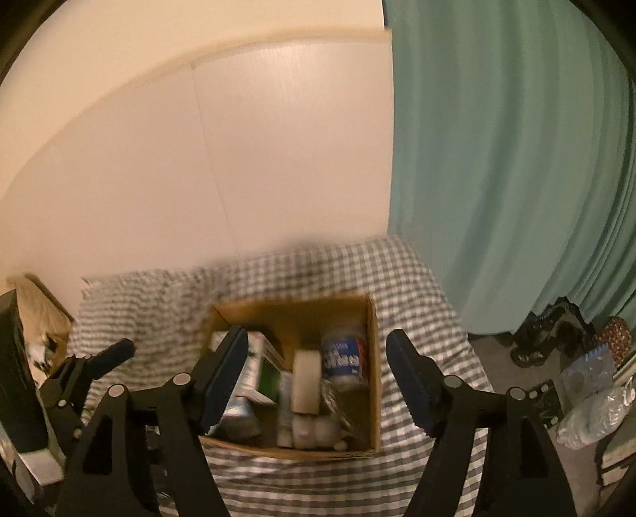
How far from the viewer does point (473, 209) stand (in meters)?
0.580

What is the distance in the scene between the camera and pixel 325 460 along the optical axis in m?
0.232

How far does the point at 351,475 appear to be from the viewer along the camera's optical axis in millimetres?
211

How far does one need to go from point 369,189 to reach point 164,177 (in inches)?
15.34

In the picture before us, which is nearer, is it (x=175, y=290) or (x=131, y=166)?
(x=131, y=166)

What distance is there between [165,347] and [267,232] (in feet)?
1.019

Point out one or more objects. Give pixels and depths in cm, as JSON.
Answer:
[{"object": "teal curtain", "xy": [497, 159], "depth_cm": 46.2}, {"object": "cream wall", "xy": [199, 159], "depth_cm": 36.4}, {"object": "grey-and-white checked cloth", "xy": [417, 286], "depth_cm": 40.1}, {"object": "blue-labelled jar", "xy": [344, 358], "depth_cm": 28.1}, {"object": "open cardboard box", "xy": [294, 314], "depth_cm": 31.5}, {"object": "green-and-white carton", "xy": [262, 370], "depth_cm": 26.9}]

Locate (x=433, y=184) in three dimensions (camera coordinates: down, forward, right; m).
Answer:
(-0.181, 0.484, 0.258)

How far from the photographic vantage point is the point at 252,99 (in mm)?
312

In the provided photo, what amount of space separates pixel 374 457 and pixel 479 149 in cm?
65.2

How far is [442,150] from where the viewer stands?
43.5 cm

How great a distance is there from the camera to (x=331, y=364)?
28.0 centimetres

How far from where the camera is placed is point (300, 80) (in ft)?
0.985

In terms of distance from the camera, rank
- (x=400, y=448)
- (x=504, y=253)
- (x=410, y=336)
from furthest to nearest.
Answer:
(x=504, y=253), (x=410, y=336), (x=400, y=448)

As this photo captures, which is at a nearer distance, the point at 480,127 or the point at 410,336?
the point at 410,336

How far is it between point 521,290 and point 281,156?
104.8 cm

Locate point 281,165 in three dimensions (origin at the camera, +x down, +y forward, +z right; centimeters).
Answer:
(-17.3, 39.6, -6.3)

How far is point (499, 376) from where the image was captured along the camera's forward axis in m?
0.893
